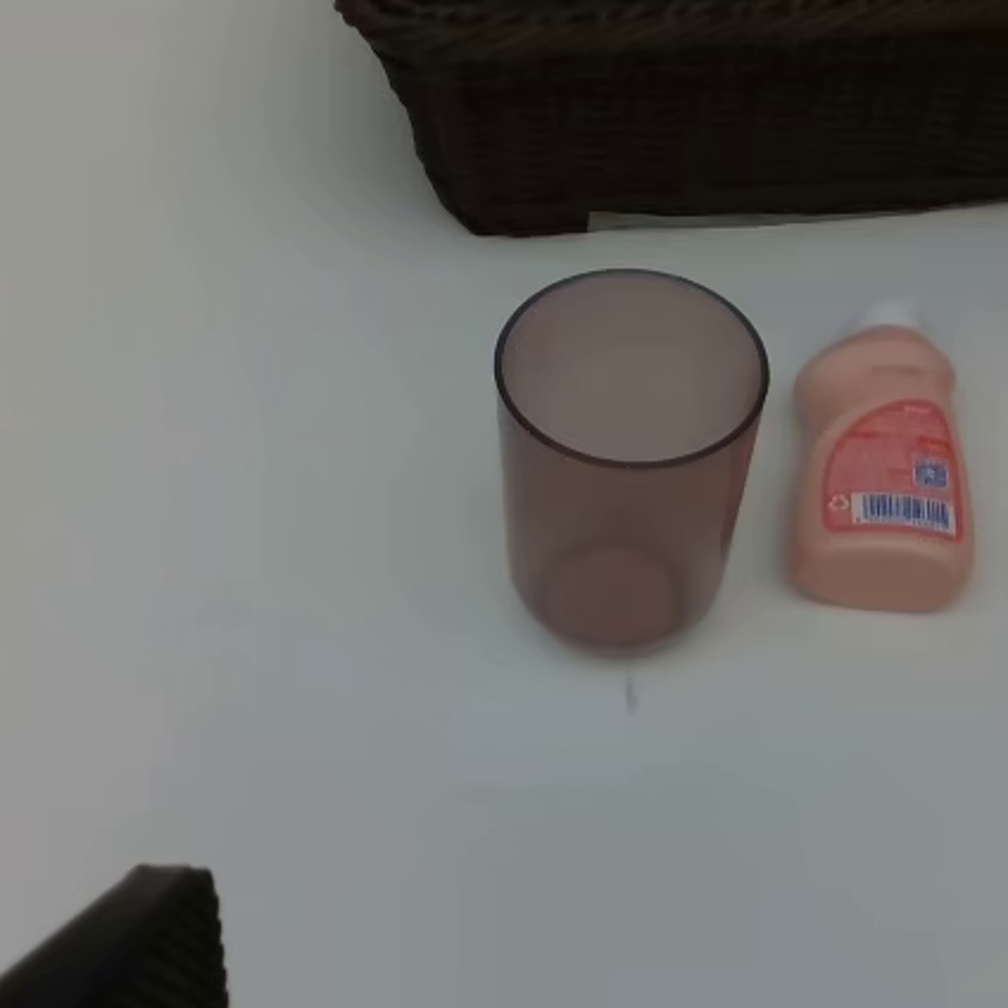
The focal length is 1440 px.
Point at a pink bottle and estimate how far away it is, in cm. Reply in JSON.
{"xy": [883, 538], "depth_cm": 41.4}
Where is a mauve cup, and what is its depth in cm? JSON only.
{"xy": [631, 372], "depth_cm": 37.6}
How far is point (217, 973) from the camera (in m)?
0.122
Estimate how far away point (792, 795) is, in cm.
39.7
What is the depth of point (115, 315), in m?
0.493
